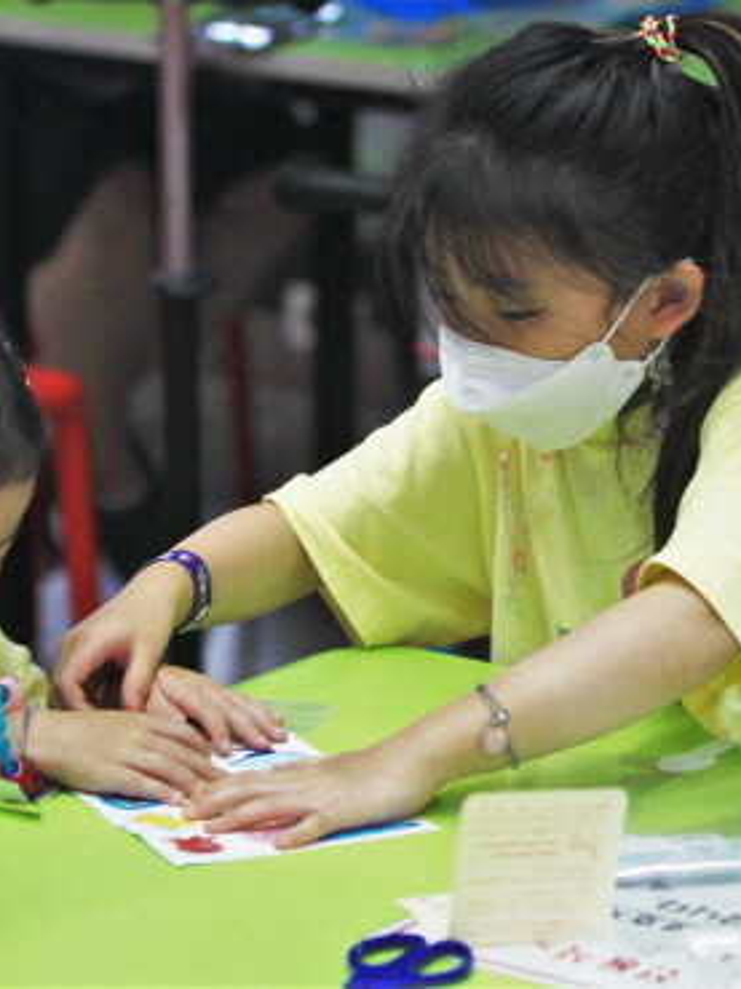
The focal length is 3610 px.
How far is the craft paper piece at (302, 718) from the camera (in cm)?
243.2
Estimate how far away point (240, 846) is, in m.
2.208
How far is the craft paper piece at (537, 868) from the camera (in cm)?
204.2
